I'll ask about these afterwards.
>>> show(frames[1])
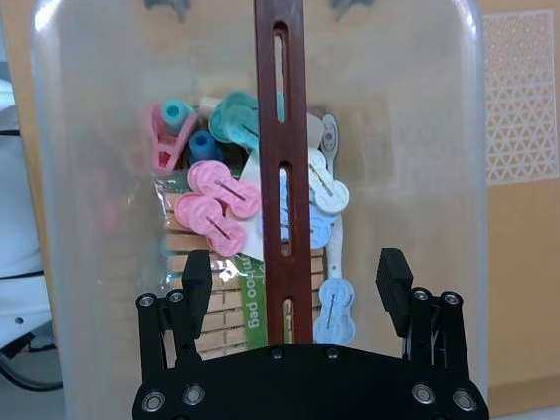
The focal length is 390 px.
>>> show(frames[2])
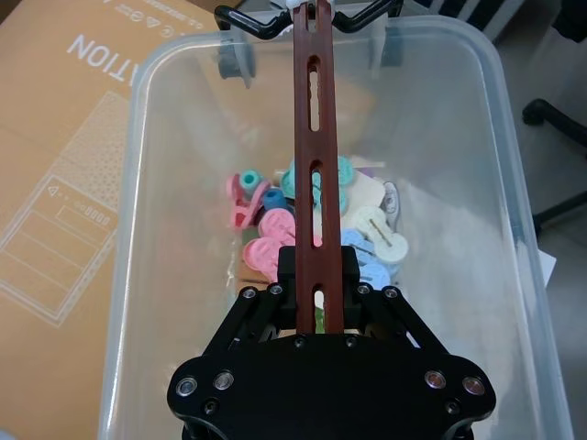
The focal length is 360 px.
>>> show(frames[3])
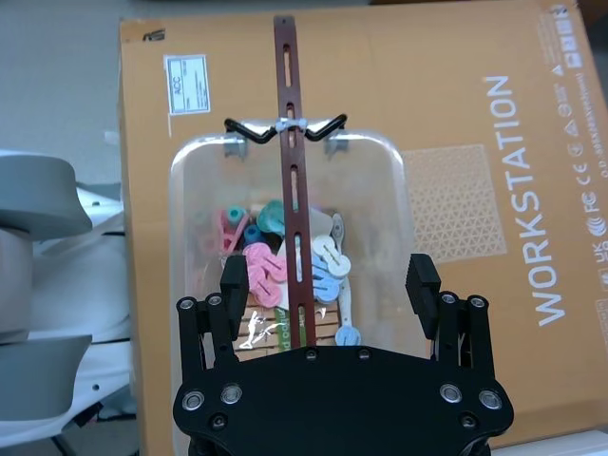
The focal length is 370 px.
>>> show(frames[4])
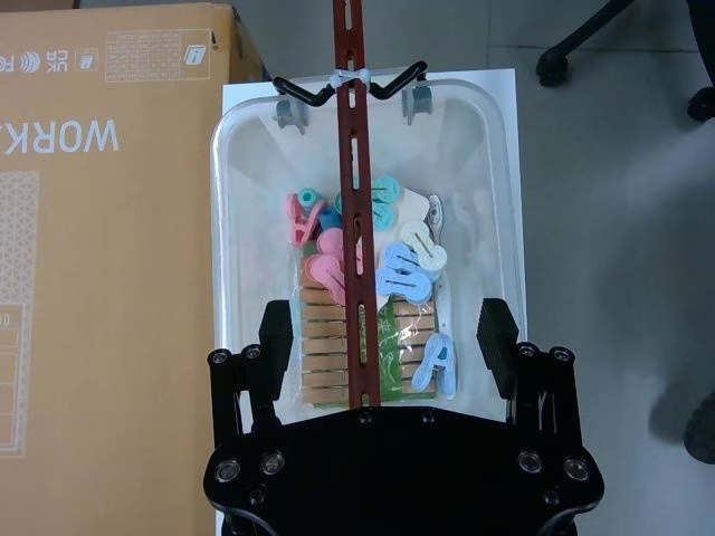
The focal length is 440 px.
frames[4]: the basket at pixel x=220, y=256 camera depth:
28.7 cm.
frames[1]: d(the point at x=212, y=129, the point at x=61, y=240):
15.4 cm.
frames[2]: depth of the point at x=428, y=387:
10.7 cm.
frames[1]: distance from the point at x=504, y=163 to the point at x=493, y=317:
14.2 cm.
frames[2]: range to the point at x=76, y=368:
46.7 cm.
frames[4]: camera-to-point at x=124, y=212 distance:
49.6 cm.
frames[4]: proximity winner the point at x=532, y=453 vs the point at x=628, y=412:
The point at x=532, y=453.
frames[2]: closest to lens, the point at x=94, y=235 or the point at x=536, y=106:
The point at x=94, y=235.
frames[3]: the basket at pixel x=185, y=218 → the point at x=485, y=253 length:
37.3 cm.
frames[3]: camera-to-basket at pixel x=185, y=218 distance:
29.2 cm.
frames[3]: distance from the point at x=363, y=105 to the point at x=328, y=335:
29.6 cm.
